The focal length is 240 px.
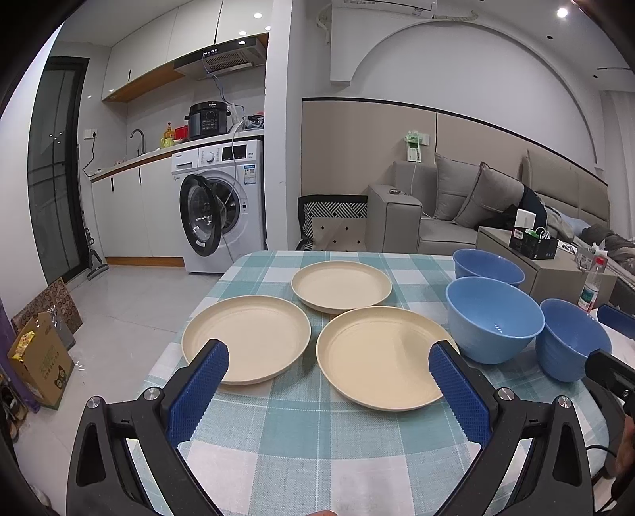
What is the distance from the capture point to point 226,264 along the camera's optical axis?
1.48 meters

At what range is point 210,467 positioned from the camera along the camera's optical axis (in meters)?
0.17

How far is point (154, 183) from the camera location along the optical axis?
4.393ft

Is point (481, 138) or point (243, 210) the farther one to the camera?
point (481, 138)

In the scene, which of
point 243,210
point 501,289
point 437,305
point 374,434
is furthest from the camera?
point 243,210

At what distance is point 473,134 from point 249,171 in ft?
5.79

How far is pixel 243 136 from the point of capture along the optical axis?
118.9 cm

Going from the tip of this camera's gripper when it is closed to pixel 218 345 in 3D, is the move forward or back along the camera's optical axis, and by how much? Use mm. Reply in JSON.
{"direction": "back", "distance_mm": 32}

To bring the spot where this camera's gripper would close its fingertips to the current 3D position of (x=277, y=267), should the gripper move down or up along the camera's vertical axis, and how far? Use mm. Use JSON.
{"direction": "up", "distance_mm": 53}

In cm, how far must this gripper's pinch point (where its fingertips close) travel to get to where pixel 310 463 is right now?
16.5

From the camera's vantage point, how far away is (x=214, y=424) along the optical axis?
21.8cm

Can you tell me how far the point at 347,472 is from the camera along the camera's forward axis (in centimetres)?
18.0

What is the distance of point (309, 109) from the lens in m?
1.54

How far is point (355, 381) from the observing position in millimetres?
284

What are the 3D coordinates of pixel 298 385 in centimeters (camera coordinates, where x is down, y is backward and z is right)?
(13.9, -28.5, -3.7)

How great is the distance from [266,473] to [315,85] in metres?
2.12

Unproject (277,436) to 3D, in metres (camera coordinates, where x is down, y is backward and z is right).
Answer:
(0.174, -0.215, -0.055)

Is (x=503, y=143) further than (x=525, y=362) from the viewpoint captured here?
Yes

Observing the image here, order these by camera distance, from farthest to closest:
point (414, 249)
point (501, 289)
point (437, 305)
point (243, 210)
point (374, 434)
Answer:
point (243, 210) > point (414, 249) > point (437, 305) > point (501, 289) > point (374, 434)

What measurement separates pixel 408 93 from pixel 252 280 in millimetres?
1887

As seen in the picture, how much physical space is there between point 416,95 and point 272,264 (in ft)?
5.98

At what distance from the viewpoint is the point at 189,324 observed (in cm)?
34.0

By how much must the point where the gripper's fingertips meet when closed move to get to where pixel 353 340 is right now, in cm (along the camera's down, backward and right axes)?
(6.2, -22.1, 3.8)

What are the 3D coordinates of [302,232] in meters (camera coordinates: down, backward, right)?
(-0.344, -1.945, -0.210)

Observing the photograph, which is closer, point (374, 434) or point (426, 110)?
point (374, 434)

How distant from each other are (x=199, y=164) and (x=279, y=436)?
1468 millimetres

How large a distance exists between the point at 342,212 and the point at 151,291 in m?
1.54
